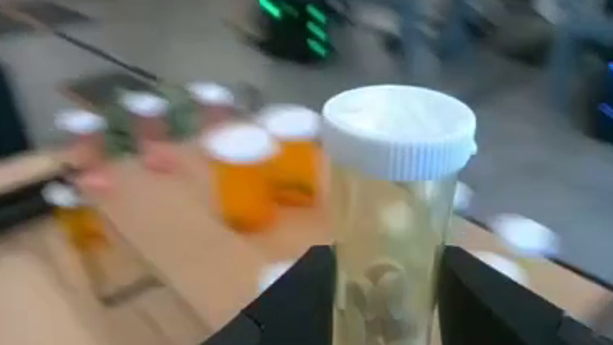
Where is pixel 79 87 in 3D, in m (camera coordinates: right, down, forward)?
(-1.439, -0.538, 3.411)

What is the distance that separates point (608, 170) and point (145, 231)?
2.453m

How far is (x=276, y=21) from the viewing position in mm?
3966

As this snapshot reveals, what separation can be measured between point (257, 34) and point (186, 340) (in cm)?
424.6

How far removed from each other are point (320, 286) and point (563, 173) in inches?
99.74

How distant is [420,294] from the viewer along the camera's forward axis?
10.5 centimetres

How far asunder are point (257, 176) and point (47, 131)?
2809 millimetres

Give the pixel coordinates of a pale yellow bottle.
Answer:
(389, 226)

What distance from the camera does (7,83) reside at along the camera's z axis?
223.0cm

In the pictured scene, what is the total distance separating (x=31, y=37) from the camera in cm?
444.8

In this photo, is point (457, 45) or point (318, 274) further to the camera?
point (457, 45)

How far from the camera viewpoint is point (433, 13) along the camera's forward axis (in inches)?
155.36

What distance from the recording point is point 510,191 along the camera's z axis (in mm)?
2202

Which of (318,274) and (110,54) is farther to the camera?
(110,54)

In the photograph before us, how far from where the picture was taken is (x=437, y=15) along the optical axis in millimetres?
3950

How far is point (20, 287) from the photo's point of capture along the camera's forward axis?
564 millimetres

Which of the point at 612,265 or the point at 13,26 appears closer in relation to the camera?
the point at 612,265

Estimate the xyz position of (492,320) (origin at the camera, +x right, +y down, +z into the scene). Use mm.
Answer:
(28, 22, 77)
